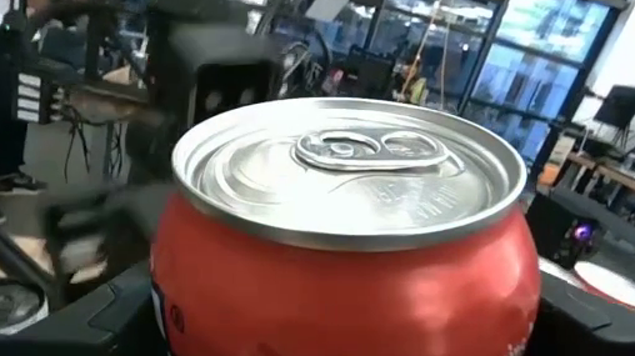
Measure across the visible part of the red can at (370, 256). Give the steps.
Physical size ≈ 6.7 cm
Edges: (153, 256), (536, 256)
Size in the image = 536 − 153 = 383 px
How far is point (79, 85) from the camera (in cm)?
141.0
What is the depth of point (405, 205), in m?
0.068
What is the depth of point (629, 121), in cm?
323.6
